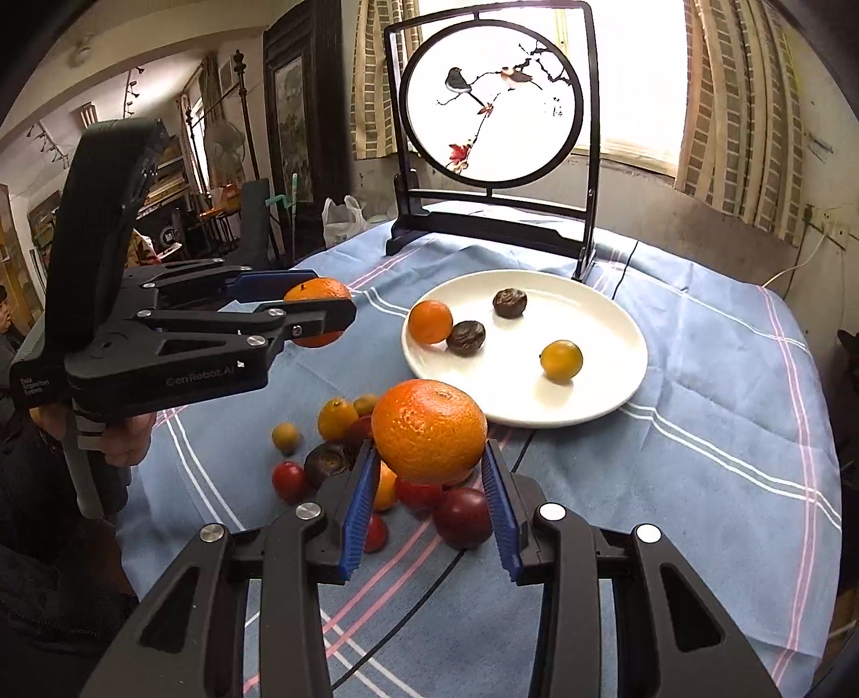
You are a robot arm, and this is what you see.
With the camera unmoved, the horizontal direction the small yellow fruit seen at [562, 360] must move in to be centred is left.
The position of the white plate seen at [502, 376], relative to the small yellow fruit seen at [562, 360] in the camera's left/right, up/down and forward/back directions, is 4.9 cm left, 1.6 cm down and 3.4 cm forward.
Moving the orange seen at [428, 427] over to the small yellow fruit seen at [562, 360] requires a horizontal shift in the frame to the right.
Vertical direction of the small dark fruit seen at [511, 301] from the orange seen at [428, 427] in the frame: up
toward the small yellow fruit seen at [562, 360], the camera-relative depth direction for the orange seen at [428, 427]: farther
the small dark fruit seen at [511, 301] is the destination; in depth from the camera, the orange seen at [428, 427] goes farther
